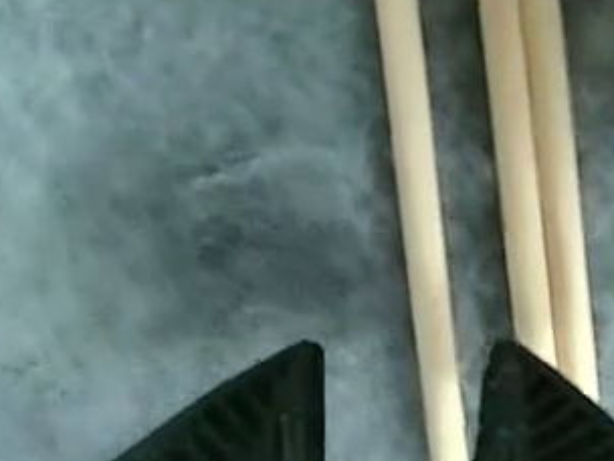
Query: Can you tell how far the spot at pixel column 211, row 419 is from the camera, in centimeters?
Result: 10.9 cm
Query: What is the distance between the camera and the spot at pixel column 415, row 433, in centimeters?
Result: 13.8 cm
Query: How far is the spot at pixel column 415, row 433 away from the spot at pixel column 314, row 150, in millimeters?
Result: 46 mm
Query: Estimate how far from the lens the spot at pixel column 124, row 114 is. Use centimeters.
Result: 12.6 cm
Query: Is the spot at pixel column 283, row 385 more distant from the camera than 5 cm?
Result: yes
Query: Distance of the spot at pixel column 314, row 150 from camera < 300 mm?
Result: yes
